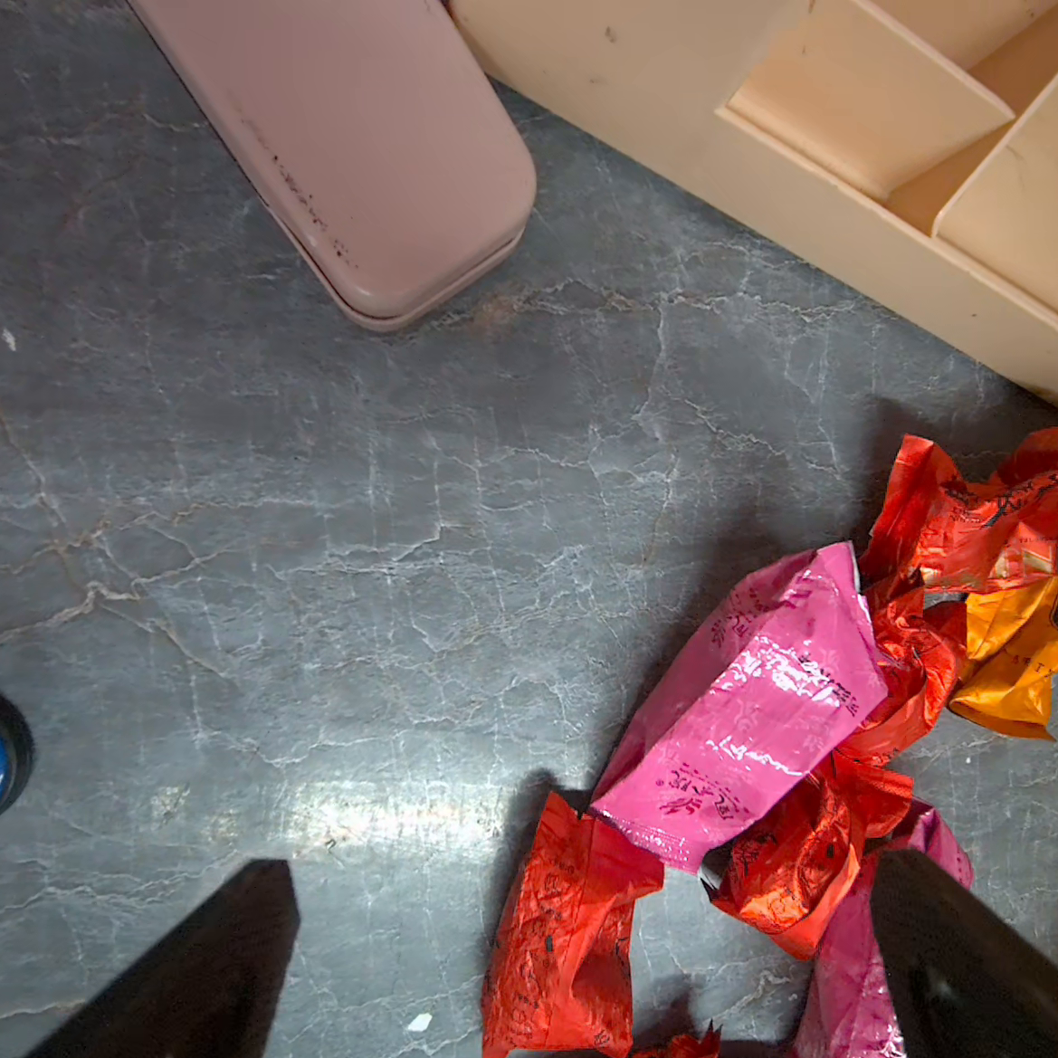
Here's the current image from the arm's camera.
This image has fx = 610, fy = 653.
Query: Estimate the actual length of the pink tea bag located at <769, 688>. Measure in centimeters.
Result: 12.0 cm
